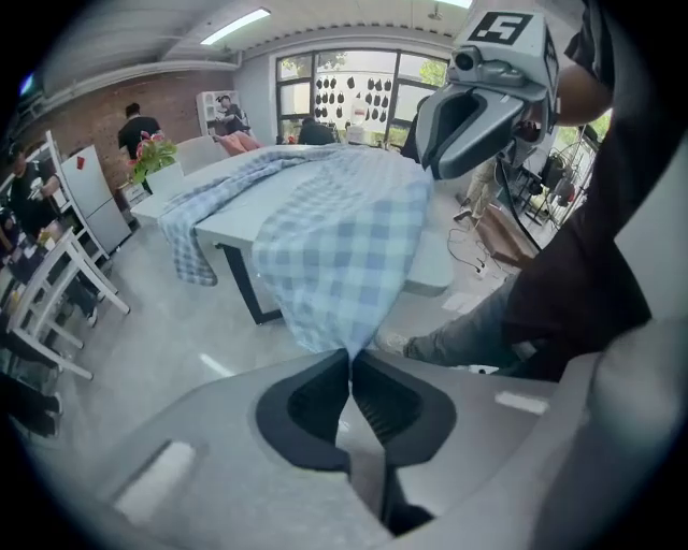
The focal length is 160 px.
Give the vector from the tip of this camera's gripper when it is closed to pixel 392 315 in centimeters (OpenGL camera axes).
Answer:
(26.9, -22.6, -82.6)

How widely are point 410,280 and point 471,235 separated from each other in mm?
2138

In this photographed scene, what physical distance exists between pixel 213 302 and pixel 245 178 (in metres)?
1.01

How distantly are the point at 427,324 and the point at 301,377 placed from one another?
1.02m

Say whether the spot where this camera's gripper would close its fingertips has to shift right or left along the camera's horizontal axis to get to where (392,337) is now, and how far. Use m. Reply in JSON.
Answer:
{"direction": "right", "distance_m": 0.235}

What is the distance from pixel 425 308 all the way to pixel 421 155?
3.391 feet

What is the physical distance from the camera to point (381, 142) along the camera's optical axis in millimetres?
2849

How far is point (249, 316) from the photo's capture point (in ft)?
2.72

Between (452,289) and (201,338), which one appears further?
(452,289)

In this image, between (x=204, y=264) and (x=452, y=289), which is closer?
(x=204, y=264)

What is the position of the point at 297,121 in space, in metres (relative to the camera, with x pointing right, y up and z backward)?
(-1.149, 3.419, -2.903)

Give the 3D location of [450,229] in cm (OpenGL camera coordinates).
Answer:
(121.4, 46.4, -168.0)

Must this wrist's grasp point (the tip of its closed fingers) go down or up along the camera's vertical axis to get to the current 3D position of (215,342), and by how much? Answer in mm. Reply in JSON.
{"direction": "down", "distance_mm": 351}

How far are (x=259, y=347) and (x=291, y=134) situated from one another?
14.663 ft

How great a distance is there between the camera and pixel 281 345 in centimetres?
74.8

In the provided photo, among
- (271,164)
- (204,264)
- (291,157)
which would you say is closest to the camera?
(204,264)

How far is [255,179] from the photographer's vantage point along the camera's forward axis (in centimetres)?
24.5

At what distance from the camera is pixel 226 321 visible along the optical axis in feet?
2.59

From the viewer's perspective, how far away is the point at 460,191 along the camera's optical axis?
249.9cm

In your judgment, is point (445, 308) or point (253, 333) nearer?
point (253, 333)

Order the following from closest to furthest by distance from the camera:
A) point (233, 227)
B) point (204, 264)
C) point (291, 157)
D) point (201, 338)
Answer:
1. point (233, 227)
2. point (204, 264)
3. point (291, 157)
4. point (201, 338)

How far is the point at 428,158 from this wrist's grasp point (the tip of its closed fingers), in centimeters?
15.9

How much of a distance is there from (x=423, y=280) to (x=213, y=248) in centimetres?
163.7

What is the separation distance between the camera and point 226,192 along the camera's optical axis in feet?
0.62

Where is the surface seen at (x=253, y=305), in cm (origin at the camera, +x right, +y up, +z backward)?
(-43.1, -16.9, -67.7)

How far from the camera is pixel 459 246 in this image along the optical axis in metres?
1.47

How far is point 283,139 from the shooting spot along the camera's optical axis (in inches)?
125.14
